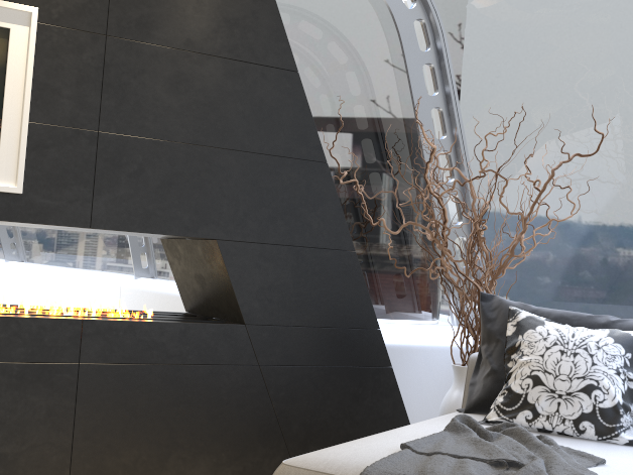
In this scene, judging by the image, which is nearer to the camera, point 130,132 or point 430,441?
point 430,441

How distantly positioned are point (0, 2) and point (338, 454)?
2318mm

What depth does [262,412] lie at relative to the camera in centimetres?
438

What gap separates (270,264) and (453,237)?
2095 millimetres

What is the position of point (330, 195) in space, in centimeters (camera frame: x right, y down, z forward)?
(7, -22, 457)

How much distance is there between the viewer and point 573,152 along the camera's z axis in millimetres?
5642

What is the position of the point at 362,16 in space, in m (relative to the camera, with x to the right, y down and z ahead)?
(0.30, -1.43, 5.78)

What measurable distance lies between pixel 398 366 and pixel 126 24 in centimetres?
269

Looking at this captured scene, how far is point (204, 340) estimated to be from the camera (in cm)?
422

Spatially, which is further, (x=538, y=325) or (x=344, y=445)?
(x=538, y=325)

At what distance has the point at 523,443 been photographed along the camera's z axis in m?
3.19

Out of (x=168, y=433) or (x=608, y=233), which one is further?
(x=608, y=233)

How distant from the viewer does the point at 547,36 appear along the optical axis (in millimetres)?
5571

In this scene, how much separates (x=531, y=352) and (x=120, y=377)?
181 centimetres

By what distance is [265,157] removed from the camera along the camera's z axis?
4377 mm

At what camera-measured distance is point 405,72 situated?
596 centimetres

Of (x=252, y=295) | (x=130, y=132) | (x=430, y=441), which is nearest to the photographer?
(x=430, y=441)

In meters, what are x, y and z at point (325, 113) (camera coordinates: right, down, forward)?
(0.05, -0.78, 5.64)

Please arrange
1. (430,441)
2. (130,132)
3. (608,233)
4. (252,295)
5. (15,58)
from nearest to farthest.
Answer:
(430,441), (15,58), (130,132), (252,295), (608,233)

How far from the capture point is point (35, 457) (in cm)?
381

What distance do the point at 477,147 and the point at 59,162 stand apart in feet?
10.3

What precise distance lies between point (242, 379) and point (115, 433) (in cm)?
66

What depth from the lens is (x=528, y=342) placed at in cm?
390
